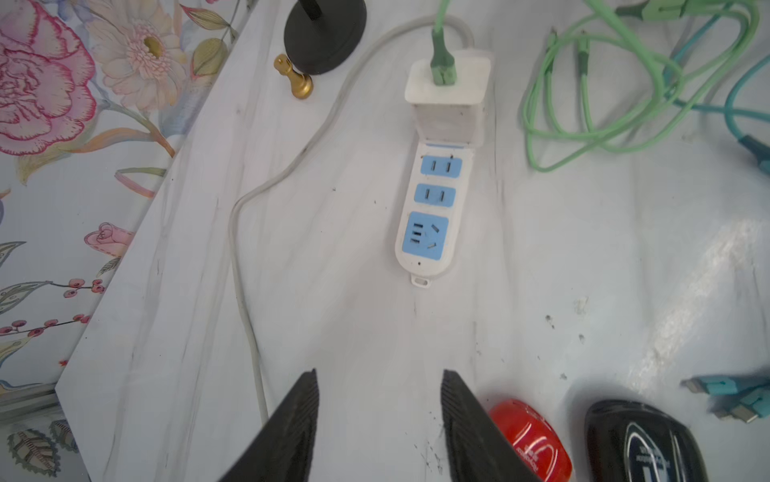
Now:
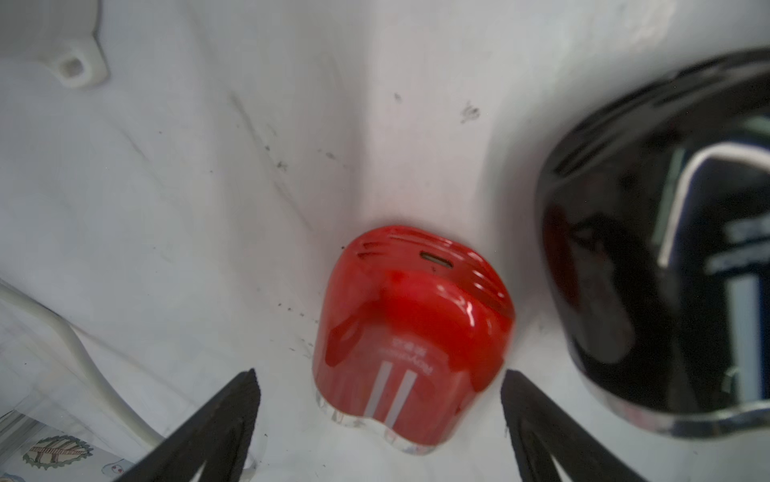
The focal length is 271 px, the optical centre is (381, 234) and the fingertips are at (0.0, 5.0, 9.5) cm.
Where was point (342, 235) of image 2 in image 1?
[499, 393]
